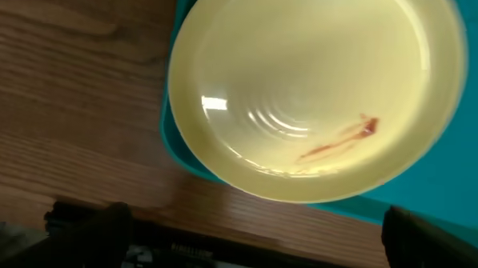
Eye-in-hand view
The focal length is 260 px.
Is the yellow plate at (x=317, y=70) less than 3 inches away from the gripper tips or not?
No

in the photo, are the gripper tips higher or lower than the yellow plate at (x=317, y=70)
Lower

